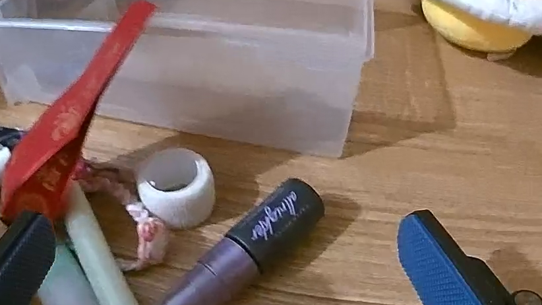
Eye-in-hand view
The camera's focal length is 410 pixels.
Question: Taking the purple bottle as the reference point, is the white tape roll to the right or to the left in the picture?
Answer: Left

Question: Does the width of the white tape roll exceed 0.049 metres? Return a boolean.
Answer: False

